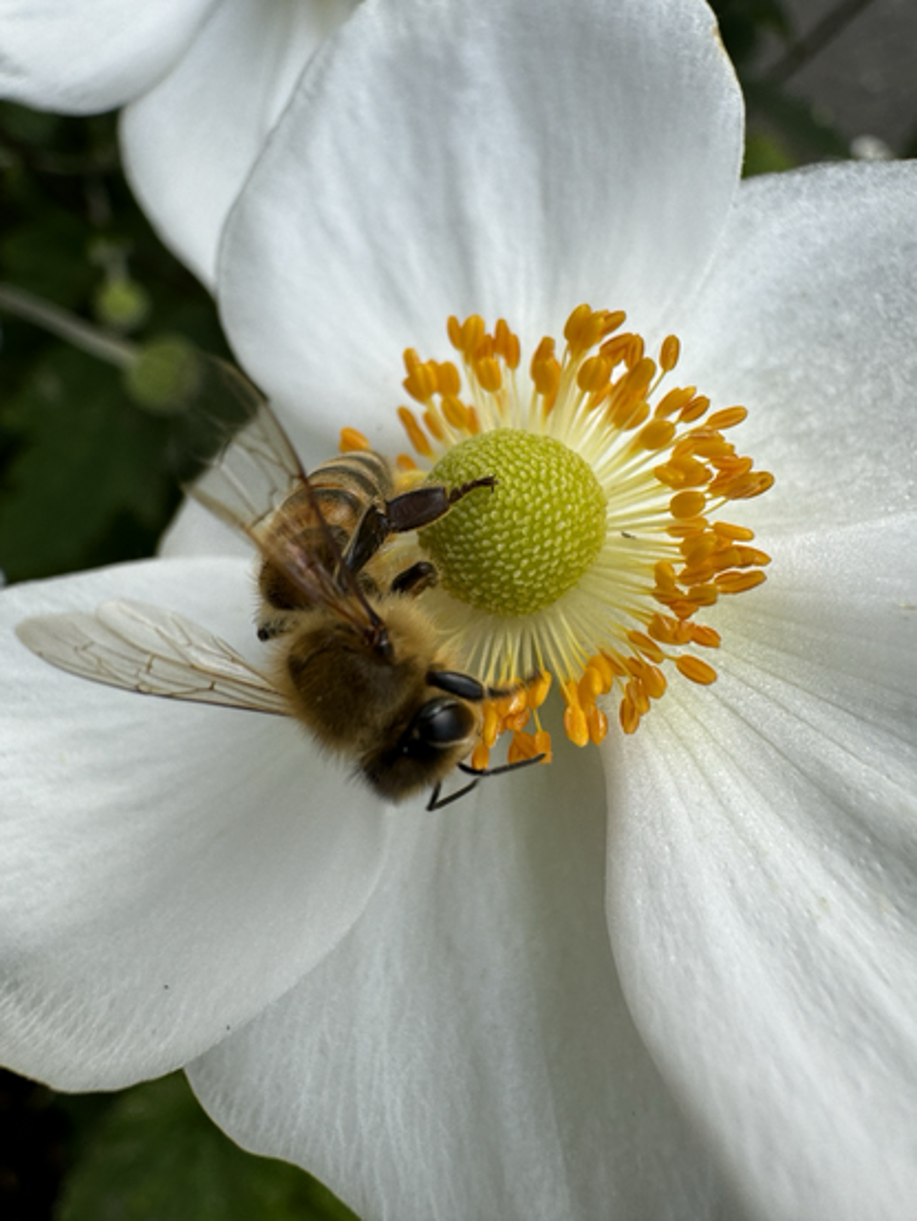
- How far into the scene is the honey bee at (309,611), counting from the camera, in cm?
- Around 7.6 cm.
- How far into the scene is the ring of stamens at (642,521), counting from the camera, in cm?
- Around 8.8 cm.
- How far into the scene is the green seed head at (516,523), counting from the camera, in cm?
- Around 8.1 cm.
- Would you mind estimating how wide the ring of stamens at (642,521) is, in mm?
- Around 19 mm.
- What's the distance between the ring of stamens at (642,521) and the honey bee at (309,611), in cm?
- Around 1.9 cm.
